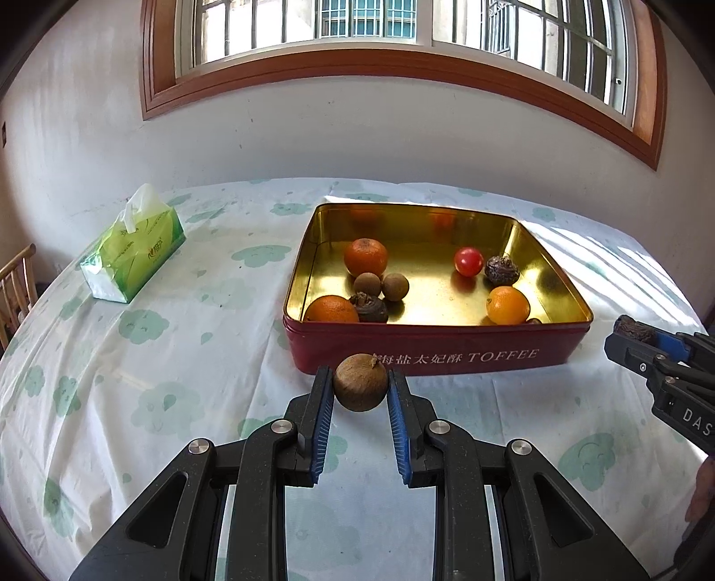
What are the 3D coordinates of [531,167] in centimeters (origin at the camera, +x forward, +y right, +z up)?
(51.7, 42.3, 33.0)

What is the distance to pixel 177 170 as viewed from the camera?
23.79 inches

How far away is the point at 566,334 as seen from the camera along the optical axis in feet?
0.528

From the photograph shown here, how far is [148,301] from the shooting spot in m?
0.235

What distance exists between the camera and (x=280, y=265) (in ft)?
0.919

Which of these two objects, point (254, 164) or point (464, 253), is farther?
point (254, 164)

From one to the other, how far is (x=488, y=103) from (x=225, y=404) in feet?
2.272

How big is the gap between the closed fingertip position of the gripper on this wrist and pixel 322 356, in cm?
4.7

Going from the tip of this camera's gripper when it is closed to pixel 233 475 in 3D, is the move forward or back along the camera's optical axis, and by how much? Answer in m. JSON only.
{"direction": "back", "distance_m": 0.069}

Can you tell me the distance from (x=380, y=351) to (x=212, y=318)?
0.154 m

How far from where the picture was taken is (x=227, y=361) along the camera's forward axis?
189 mm

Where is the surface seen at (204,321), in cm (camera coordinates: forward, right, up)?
(21.8, -13.8, -1.7)

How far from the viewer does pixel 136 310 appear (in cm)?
22.3

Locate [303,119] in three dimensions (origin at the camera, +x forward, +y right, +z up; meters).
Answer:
(0.518, -0.128, 0.415)

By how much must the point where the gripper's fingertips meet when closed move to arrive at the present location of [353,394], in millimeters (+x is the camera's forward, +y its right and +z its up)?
(-22, -2, -3)

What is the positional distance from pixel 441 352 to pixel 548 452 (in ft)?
0.360

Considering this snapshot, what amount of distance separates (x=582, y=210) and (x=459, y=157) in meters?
0.408

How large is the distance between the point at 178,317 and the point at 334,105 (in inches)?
21.16

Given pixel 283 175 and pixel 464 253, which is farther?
pixel 283 175

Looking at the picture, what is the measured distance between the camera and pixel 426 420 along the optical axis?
81 mm

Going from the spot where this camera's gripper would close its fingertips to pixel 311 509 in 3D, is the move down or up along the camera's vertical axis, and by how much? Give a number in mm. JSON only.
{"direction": "down", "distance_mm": 79}

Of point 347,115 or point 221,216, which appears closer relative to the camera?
point 221,216

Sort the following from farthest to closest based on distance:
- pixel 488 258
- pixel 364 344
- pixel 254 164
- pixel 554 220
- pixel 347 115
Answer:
pixel 254 164, pixel 347 115, pixel 554 220, pixel 488 258, pixel 364 344

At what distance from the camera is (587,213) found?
21.78 inches

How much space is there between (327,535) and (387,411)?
0.088m

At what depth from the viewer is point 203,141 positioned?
54.9 cm

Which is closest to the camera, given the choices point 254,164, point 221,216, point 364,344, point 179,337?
point 364,344
